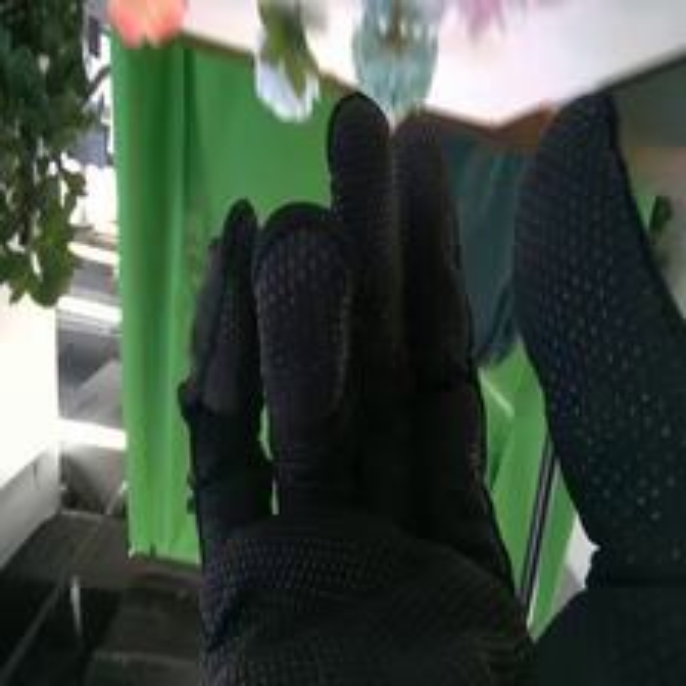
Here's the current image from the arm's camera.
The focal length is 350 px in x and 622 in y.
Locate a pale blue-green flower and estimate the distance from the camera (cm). (396, 59), 18 cm
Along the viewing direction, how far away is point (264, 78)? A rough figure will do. Approximately 22 cm.
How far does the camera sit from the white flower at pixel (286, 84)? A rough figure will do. Approximately 22 cm.
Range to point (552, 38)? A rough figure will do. Approximately 16 cm.
